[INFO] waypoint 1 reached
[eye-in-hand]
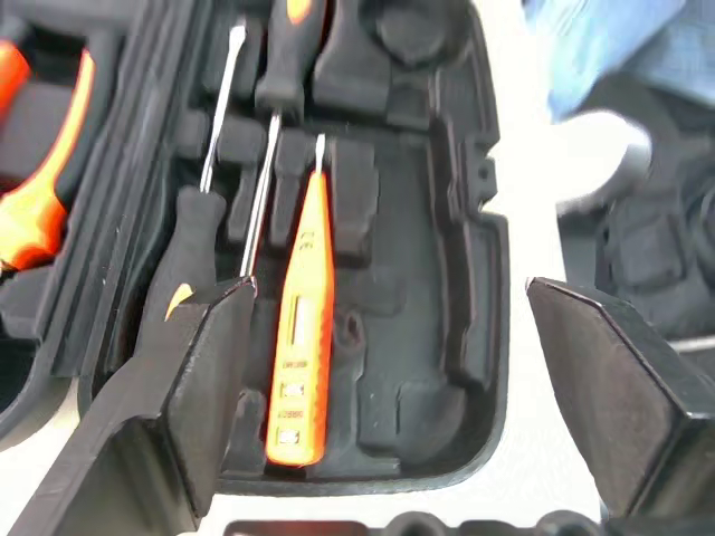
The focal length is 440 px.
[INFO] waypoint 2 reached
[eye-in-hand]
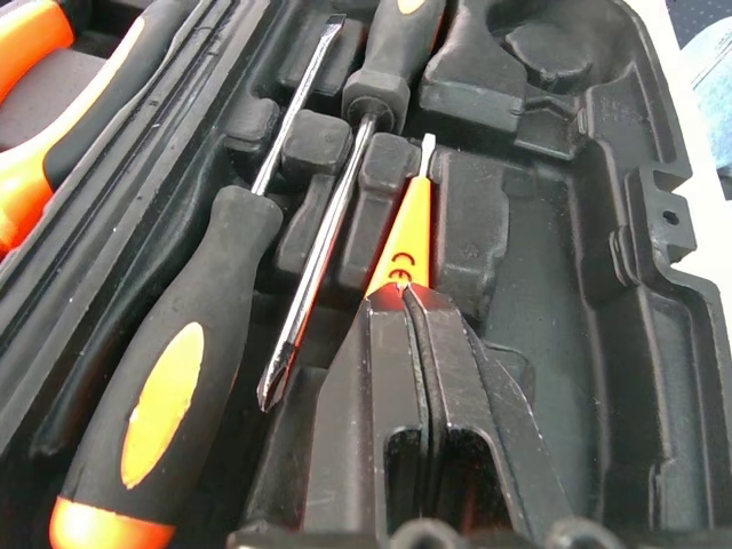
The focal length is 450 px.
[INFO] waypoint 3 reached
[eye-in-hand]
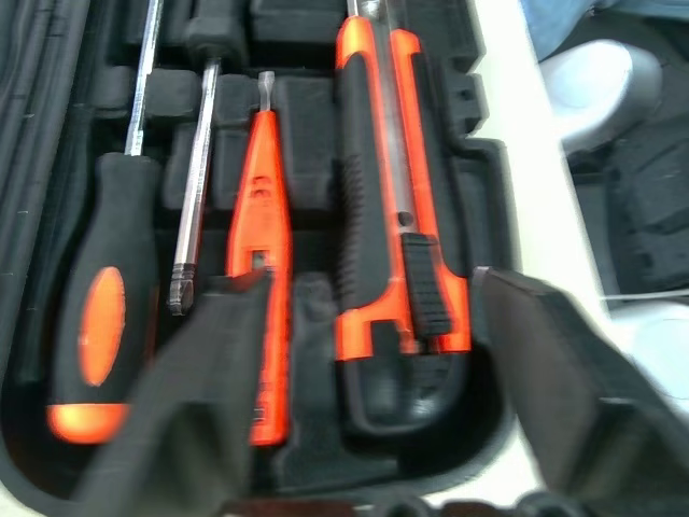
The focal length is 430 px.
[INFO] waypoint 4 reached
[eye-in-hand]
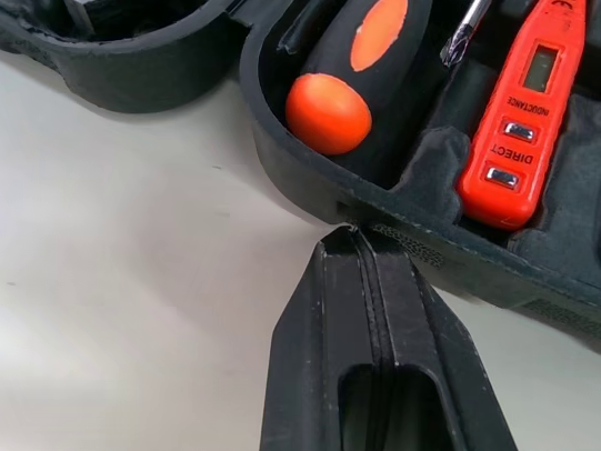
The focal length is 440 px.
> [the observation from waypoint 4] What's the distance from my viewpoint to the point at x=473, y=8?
11.4 cm
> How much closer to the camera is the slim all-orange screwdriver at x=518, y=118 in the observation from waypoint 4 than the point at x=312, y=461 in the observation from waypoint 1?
3.9 cm
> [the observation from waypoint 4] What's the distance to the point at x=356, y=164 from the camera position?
10.5 cm
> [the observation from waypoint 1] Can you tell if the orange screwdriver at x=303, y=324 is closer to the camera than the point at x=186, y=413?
no
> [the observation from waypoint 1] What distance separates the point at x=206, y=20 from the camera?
19.8 cm
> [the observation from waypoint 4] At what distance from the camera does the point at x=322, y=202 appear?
9.5 cm
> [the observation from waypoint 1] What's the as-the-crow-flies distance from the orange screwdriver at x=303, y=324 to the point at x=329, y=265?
2.5 cm
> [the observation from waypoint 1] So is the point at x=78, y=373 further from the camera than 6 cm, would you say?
yes
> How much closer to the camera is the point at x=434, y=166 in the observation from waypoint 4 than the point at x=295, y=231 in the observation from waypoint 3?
5.0 cm
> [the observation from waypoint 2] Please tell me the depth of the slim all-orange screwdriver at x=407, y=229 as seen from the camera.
11.7 cm
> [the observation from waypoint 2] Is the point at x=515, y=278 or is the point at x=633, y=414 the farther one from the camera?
the point at x=515, y=278
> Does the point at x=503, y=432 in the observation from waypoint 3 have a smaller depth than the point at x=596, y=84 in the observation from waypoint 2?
yes
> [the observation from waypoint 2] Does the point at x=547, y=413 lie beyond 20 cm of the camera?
no
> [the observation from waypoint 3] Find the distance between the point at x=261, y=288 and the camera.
9.6 cm
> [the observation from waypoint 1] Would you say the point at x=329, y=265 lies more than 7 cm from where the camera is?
yes
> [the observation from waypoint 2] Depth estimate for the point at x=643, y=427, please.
10.4 cm
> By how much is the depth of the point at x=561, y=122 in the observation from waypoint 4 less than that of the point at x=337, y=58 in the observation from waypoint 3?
5.7 cm
